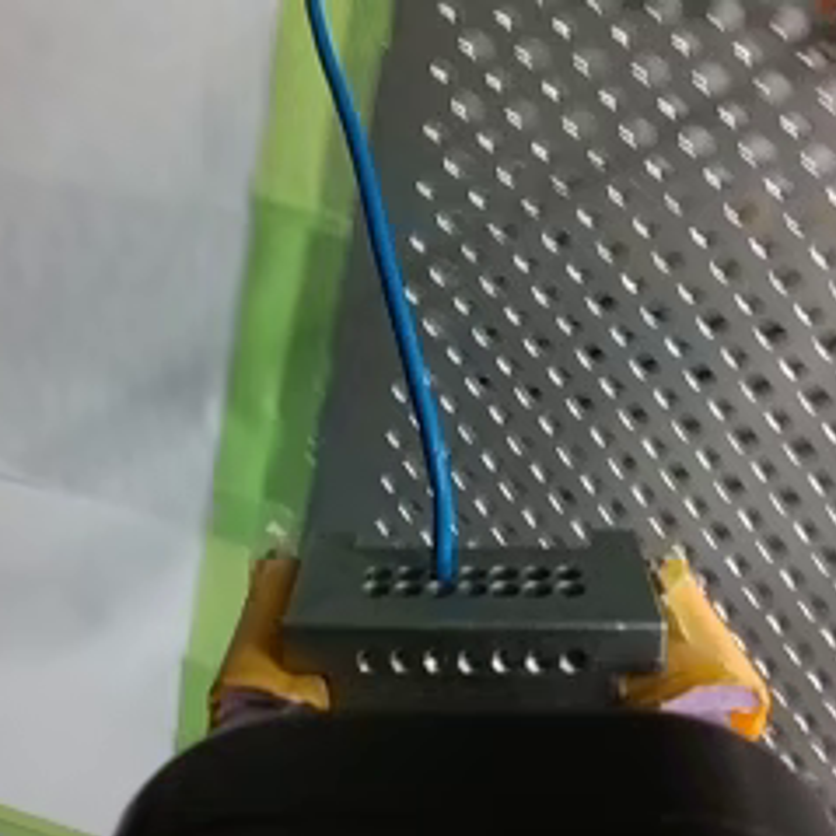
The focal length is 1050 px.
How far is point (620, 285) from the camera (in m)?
0.375
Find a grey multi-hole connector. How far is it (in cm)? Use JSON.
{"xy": [526, 638], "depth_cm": 11.3}
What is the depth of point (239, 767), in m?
0.078
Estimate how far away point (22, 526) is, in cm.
49.4
